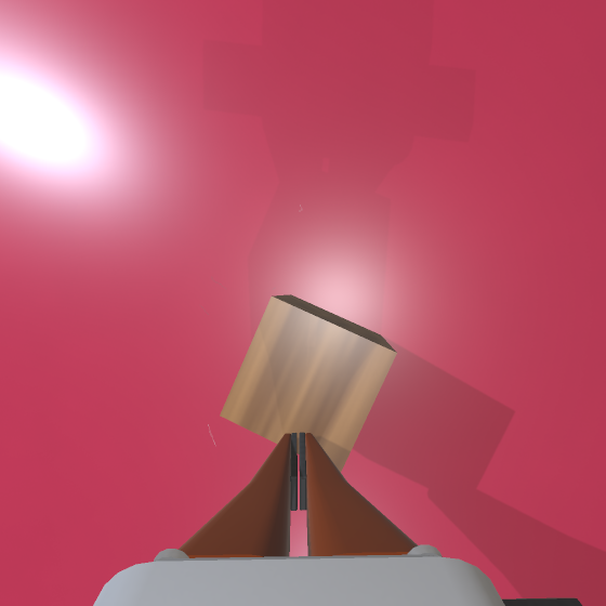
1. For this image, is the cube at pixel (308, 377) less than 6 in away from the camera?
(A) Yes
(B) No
A
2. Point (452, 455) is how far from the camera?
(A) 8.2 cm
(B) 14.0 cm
B
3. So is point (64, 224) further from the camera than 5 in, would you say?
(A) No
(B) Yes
B
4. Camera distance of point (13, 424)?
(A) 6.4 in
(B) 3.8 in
A
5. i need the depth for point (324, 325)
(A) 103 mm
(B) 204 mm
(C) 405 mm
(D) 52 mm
A
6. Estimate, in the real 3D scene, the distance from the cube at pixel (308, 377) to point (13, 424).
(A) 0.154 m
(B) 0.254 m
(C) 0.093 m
A
